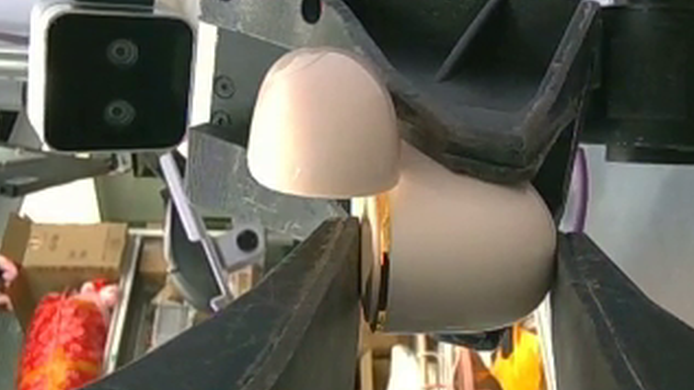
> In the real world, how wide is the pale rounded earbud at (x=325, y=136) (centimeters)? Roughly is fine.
About 2 cm
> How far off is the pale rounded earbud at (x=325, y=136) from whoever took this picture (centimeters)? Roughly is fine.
About 12 cm
